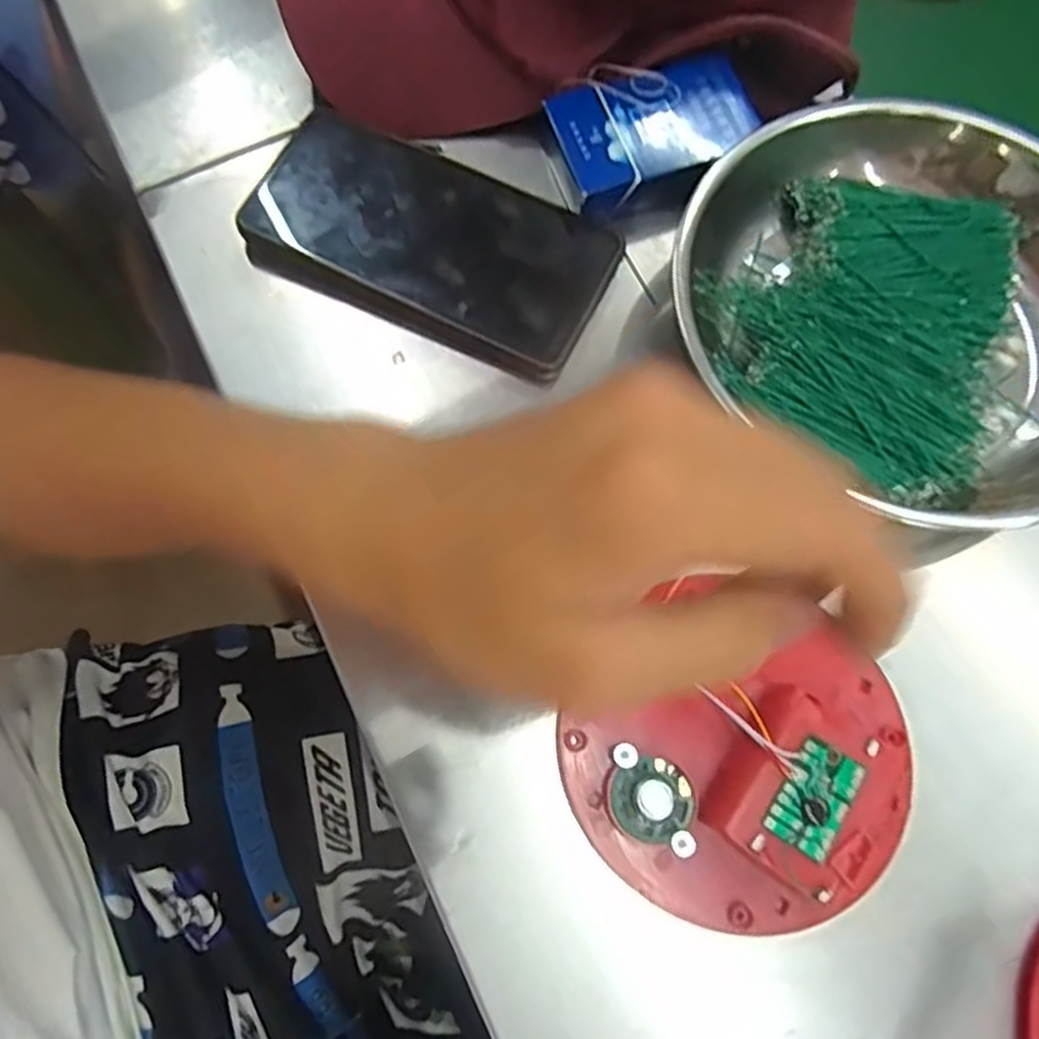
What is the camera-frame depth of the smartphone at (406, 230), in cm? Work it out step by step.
Opposite edges: (266, 172), (595, 312)
Real size across the line of sight: about 16.1 cm
Size in the image = sqrt((595 - 266)^2 + (312 - 172)^2) = 358 px
Focal length: about 750 px
Depth = focal length * real size / size in the image = 750 * 16.1 / 358 = 33.7 cm
